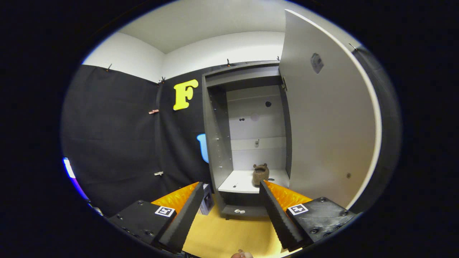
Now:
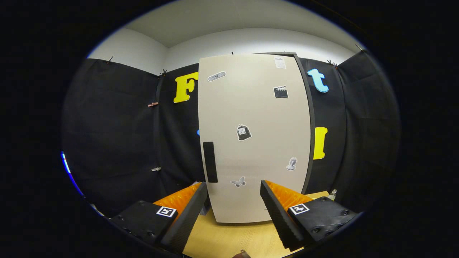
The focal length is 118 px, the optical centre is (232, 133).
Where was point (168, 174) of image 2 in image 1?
[170, 178]
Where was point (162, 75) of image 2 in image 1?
[161, 83]
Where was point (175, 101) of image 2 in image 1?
[174, 108]
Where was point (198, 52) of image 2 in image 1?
[196, 58]
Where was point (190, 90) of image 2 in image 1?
[189, 98]
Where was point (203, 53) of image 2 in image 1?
[200, 60]
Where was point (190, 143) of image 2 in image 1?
[191, 149]
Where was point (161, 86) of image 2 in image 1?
[160, 94]
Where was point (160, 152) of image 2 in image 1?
[162, 157]
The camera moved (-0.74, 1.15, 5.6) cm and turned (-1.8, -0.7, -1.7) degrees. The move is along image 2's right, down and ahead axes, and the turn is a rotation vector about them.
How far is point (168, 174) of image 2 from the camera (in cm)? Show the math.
In image 1: (170, 178)
Lens distortion: too large to triangulate
Depth ≈ 84.0 cm
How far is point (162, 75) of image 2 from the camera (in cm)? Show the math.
In image 1: (161, 83)
Lens distortion: too large to triangulate
Depth ≈ 87.6 cm
